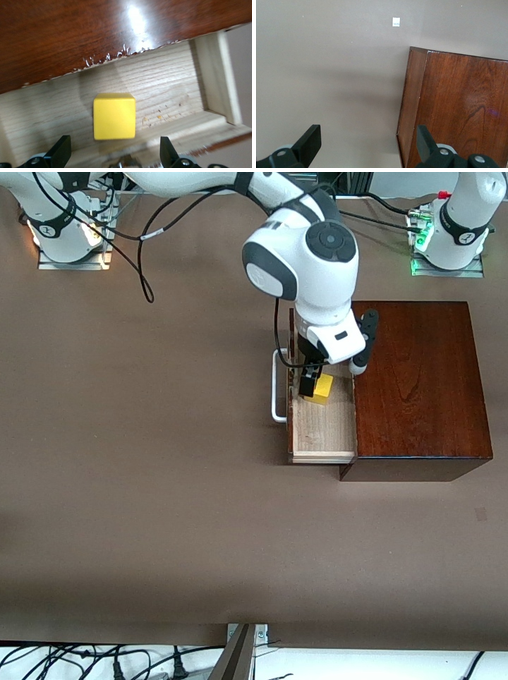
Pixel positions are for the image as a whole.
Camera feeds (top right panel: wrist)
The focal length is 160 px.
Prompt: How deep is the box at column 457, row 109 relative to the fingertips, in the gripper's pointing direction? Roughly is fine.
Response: 0.22 metres

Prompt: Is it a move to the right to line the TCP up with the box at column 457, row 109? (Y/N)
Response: Y

